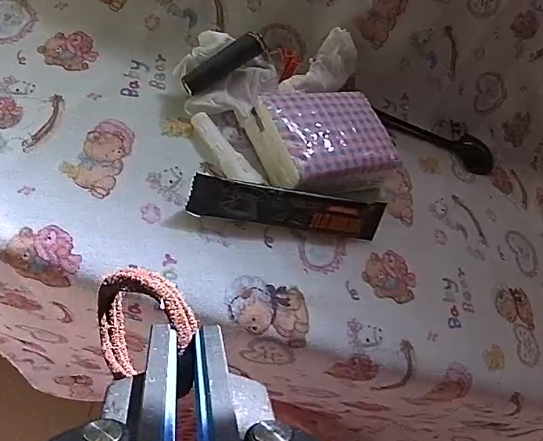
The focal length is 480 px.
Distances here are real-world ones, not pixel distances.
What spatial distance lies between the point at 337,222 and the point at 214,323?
0.08 meters

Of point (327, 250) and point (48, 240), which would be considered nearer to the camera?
point (48, 240)

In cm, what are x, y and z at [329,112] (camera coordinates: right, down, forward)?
(3.1, -5.6, 24.8)

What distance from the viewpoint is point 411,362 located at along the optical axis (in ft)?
0.72

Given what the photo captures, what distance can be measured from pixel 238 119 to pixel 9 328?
0.641 feet

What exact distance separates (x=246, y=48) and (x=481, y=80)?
0.19 metres

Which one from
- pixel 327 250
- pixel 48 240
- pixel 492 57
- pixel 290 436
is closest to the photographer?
pixel 290 436

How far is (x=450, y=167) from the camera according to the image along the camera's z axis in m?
0.32

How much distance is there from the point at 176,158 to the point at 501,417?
0.835 ft

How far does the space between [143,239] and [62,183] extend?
0.150 feet

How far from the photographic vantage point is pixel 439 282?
0.26 m

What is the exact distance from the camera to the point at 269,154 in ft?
0.79

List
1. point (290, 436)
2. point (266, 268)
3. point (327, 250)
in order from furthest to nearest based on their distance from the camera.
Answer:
point (327, 250)
point (266, 268)
point (290, 436)

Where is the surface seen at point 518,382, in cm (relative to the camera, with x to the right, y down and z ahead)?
(14.6, 9.1, 24.0)

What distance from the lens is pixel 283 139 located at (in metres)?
0.23

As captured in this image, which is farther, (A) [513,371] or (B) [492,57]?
(B) [492,57]

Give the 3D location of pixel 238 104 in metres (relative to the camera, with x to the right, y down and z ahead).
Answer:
(-0.017, -0.064, 0.260)

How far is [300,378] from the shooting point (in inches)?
9.40

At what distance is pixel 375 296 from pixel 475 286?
0.08 metres

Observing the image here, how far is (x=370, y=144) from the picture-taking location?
250 mm

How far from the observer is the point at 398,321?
0.23 m

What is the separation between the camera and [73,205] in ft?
0.65

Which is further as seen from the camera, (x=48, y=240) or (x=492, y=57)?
(x=492, y=57)
